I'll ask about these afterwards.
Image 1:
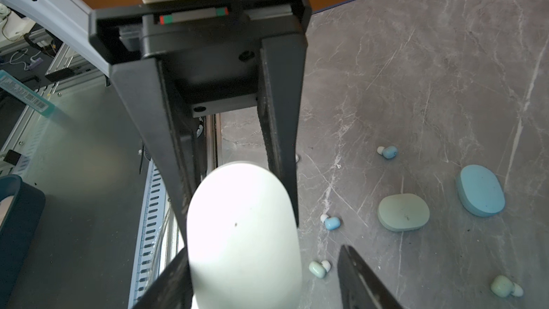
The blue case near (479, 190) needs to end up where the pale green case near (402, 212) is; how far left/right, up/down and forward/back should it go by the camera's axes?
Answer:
Left 95 millimetres, then down 28 millimetres, then forward 5 millimetres.
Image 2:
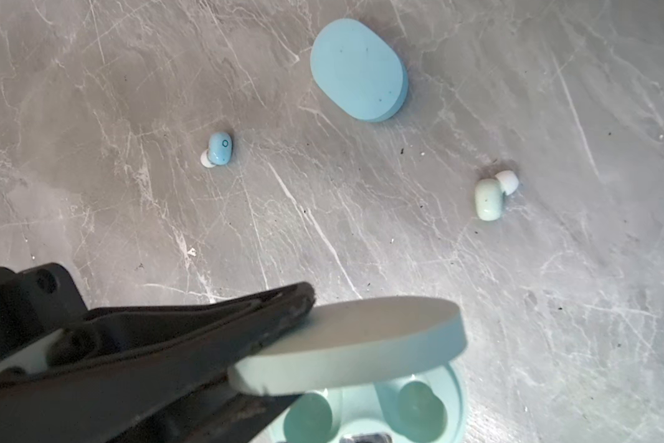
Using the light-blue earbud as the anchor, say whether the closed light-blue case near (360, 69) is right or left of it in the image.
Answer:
Right.
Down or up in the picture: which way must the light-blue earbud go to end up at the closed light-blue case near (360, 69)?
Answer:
Up.
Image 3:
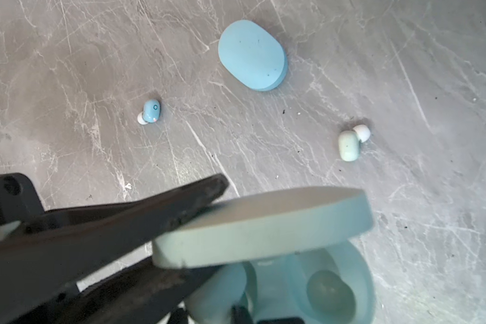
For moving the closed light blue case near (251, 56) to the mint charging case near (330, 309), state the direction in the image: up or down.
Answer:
Down.
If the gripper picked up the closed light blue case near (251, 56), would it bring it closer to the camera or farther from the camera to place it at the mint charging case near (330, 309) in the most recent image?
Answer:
Closer.
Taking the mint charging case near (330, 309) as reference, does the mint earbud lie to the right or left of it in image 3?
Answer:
Left.
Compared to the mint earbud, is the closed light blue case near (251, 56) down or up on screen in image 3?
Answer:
Up.
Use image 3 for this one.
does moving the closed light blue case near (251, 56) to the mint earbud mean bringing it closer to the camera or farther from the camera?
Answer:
Closer.
